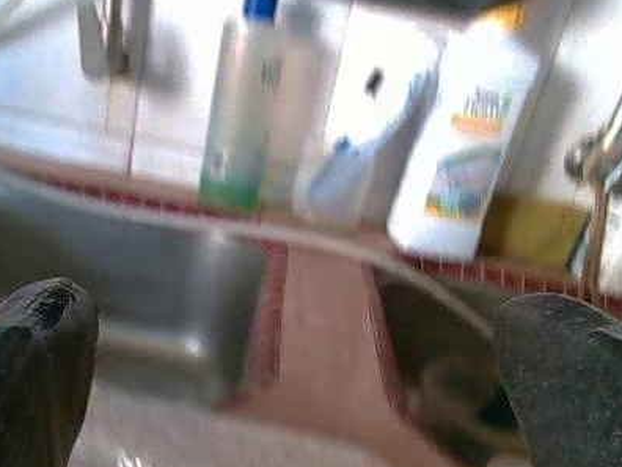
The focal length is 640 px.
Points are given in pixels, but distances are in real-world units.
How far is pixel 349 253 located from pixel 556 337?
0.450 meters

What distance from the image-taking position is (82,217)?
1.823 feet

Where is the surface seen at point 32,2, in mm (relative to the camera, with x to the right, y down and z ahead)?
(-261, -217, 582)

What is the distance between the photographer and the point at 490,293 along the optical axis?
578 millimetres

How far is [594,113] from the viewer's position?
611 millimetres

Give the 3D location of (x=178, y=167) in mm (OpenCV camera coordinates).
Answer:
(-134, -66, 634)

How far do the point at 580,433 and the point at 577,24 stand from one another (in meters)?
0.577

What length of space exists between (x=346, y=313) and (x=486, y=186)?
0.660ft

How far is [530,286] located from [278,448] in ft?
1.319

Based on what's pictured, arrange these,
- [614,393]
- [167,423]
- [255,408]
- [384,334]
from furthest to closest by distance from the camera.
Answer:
[384,334], [255,408], [167,423], [614,393]

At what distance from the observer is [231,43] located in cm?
55.0

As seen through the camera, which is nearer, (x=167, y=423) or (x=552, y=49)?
(x=167, y=423)

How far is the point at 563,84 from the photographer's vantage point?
0.603 metres

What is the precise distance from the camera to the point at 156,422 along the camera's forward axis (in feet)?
0.793

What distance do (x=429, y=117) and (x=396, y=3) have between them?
0.101 metres

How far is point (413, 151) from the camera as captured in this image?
0.574 m

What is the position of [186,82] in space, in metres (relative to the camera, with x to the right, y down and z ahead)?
(-0.120, -0.144, 0.609)

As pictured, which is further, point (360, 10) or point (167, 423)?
point (360, 10)

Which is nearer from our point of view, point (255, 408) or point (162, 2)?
point (255, 408)

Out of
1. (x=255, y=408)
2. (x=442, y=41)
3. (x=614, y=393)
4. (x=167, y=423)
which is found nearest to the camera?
(x=614, y=393)

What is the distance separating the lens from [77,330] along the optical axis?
0.083 metres

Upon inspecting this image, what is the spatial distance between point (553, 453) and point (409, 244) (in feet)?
1.627

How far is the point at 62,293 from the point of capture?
8.3cm
